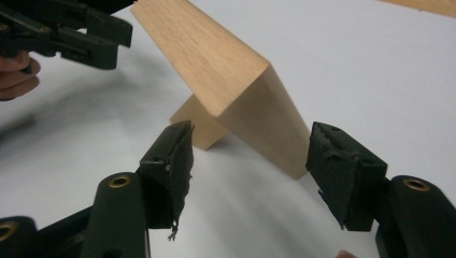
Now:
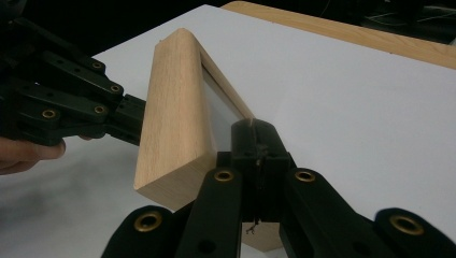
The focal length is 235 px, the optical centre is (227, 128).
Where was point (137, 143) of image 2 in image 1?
moved
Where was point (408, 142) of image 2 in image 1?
[427, 103]
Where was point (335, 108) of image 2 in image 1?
[351, 68]
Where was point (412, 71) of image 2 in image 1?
[442, 29]
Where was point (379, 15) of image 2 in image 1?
out of view
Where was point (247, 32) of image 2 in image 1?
out of view
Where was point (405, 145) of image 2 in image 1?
[424, 106]
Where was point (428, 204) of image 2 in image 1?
[441, 164]
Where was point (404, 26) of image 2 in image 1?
out of view
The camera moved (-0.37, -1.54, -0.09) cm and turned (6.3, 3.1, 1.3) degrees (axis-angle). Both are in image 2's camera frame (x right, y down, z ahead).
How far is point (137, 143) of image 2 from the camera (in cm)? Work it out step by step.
Same point in image 1: it moved, so can't triangulate
Estimated depth ~ 14.7 cm
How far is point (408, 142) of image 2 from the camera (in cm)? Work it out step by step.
Same point in image 1: (427, 103)
Lens distortion: small
Without the rotation = (427, 103) rotated by (-6.3, -3.1, -1.3) degrees = (405, 125)
Parallax in y = 125 - 142 = -17 px
Pixels from centre = 125 - 128 = -3 px
Depth = (focal length * move down - pixels from centre * move ahead) / parallax = (235 * (-1.54) - (-3) * (-0.09)) / (-17) = (-361.9 - 0.27) / (-17) = -362.17 / (-17) = 21.3 cm
